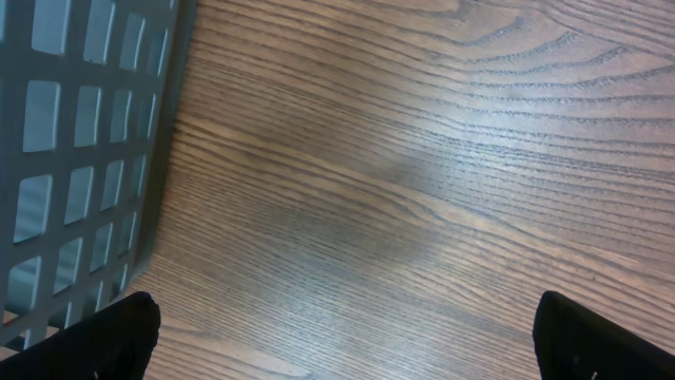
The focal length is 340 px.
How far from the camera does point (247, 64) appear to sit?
23.2 centimetres

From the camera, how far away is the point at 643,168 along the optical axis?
21.5 centimetres

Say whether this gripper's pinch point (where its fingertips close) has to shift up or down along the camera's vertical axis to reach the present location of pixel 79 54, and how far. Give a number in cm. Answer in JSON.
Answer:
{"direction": "up", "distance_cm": 8.7}

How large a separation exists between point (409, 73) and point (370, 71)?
25mm

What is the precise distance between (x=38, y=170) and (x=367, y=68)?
17.9 cm

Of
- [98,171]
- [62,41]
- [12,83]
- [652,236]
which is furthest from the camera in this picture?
[652,236]

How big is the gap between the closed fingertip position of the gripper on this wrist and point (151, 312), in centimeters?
5.3

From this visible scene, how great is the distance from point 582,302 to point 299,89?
0.799ft

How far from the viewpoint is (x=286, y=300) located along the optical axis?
10.24 inches

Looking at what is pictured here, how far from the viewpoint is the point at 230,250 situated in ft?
0.85

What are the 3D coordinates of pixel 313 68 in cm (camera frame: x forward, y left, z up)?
(22.8, 1.7, 8.2)

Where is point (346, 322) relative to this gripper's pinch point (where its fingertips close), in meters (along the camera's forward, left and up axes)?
(0.162, -0.006, -0.065)

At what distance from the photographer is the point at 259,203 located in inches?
9.79

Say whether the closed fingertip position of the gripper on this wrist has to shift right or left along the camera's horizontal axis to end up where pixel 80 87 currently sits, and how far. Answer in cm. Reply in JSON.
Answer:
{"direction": "left", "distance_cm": 10.5}

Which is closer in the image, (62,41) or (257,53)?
(62,41)

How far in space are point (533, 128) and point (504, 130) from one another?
0.02m

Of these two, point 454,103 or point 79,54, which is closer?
point 79,54

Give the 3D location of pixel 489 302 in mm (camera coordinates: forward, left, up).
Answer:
(242, -107, -79)

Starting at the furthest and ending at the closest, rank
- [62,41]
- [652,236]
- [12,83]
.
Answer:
[652,236] → [62,41] → [12,83]

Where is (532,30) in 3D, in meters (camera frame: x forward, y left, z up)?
(0.208, -0.118, 0.099)

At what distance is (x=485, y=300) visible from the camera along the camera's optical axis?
242mm

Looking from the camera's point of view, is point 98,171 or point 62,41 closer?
point 62,41

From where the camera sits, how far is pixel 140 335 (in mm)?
91

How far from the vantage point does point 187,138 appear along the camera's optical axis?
24.7 cm

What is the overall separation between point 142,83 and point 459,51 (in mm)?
186

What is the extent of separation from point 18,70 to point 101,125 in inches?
1.85

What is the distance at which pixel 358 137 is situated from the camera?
232 mm
